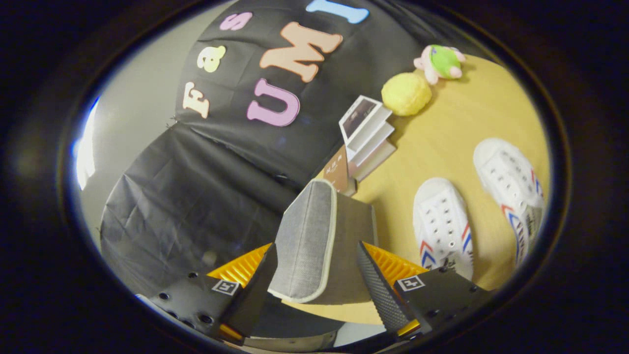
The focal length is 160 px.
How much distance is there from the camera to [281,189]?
3.606ft

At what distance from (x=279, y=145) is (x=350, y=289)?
103.3 cm

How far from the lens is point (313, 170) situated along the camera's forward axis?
3.873 feet

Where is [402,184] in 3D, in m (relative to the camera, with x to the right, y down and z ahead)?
(0.202, 0.002, 0.348)

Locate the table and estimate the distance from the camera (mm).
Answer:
[442, 132], 275 mm

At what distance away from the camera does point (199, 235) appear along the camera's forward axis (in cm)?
68.0

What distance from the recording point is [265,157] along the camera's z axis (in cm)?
111.9

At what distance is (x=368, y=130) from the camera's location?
1.353 ft

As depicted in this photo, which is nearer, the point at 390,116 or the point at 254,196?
the point at 390,116

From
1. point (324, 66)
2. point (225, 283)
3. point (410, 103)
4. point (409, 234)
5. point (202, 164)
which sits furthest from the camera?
point (202, 164)

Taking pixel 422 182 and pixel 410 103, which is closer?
pixel 422 182

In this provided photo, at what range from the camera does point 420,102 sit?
324 millimetres

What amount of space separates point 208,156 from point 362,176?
3.496ft

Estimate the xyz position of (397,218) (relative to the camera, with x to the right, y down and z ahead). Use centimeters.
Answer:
(17.4, 8.8, 31.5)

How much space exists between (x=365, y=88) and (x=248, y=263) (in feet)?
2.92

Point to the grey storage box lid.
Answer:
(307, 241)

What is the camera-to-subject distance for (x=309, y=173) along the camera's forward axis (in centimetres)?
120.3

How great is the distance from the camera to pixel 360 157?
0.47 metres

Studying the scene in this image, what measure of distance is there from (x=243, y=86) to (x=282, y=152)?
23.26 inches
